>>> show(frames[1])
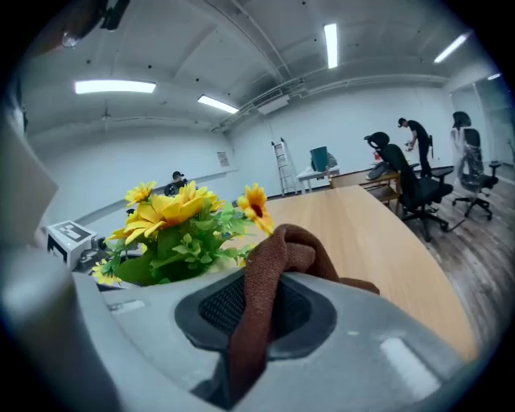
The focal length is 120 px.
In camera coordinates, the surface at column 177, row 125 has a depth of 9.0 feet.
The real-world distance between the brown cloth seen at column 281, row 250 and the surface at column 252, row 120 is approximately 16.3 feet.
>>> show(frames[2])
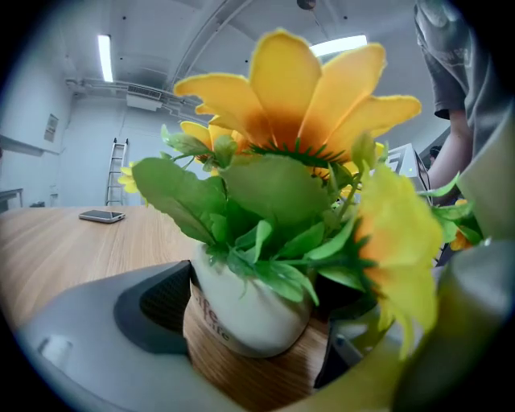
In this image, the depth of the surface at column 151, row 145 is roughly 8.7 feet.
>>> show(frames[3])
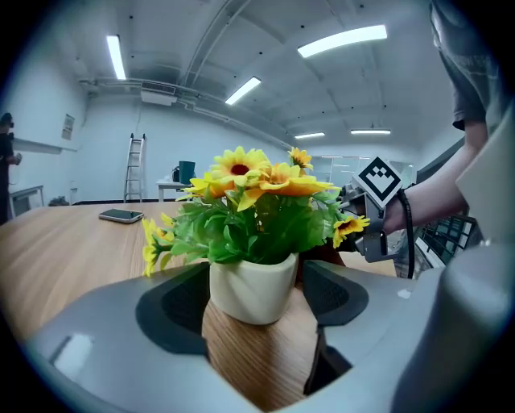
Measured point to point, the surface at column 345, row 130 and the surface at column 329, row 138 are 2.7 feet apart.
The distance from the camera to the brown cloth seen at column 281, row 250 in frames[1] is 0.3 feet.
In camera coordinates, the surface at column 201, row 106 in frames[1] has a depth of 8.5 feet.
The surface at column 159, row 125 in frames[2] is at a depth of 8.7 feet.
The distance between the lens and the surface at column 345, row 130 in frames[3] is 13.7 feet.
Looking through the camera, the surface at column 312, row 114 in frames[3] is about 12.8 feet away.
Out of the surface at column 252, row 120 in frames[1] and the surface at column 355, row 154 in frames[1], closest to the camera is the surface at column 355, row 154 in frames[1].
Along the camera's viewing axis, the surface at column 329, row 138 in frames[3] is 15.6 feet out.
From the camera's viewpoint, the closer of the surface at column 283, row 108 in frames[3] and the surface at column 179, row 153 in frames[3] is the surface at column 179, row 153 in frames[3].
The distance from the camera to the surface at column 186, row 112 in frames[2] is 9.0 feet.
